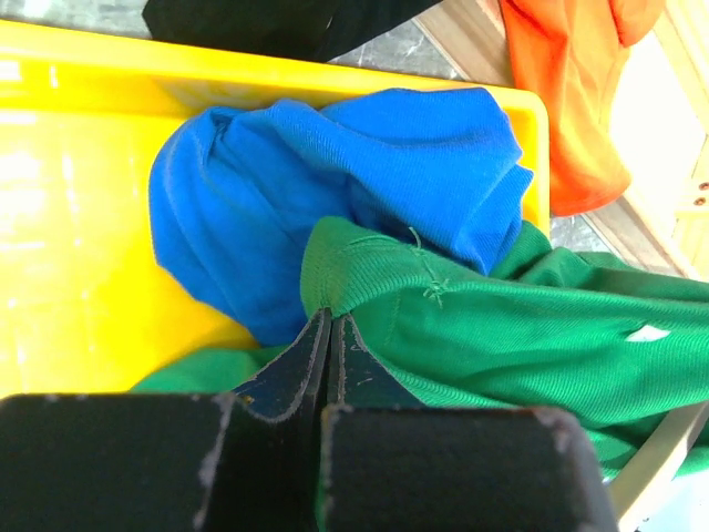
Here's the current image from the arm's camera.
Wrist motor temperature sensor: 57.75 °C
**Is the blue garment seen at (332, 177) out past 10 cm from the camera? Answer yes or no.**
yes

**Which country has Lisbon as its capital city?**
Portugal

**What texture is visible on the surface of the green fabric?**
Fine ribbed lines

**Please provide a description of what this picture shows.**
A dark two-fingered gripper is positioned at a piece of green ribbed fabric, beside a bunched blue fabric item in a yellow bin, with orange and black items outside the bin.

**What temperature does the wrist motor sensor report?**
The wrist motor sensor reports a temperature of 57.75 °C.

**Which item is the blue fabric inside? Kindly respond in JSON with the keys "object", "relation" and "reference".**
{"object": "blue fabric", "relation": "in", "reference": "yellow bin"}

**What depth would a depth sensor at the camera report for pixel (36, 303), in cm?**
Depth: 19.4 cm.

